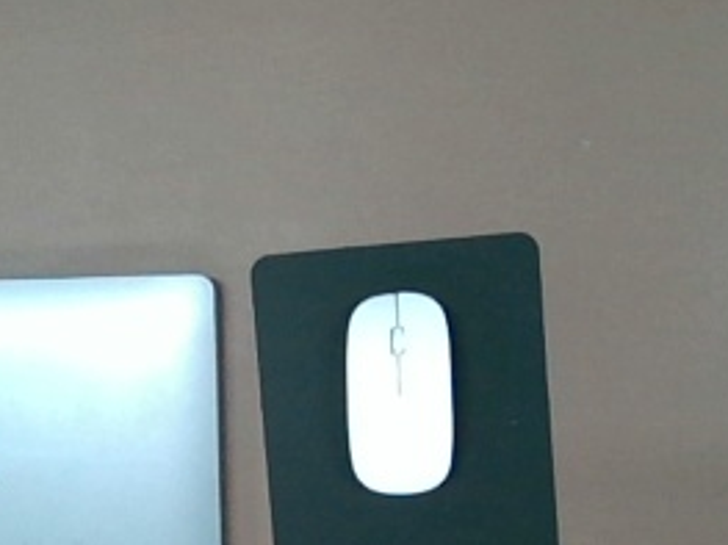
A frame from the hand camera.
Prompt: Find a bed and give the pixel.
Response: not in this picture

